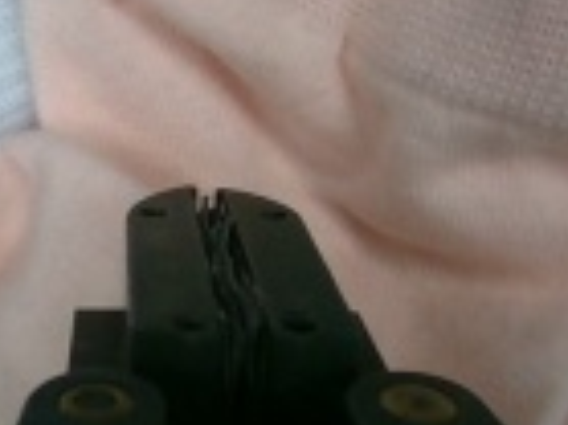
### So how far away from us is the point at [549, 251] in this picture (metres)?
About 0.115 m from the camera.

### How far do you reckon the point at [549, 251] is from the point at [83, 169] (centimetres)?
6.0 cm

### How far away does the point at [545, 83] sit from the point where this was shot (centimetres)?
Close to 10.6 cm.

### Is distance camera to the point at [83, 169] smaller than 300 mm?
Yes.

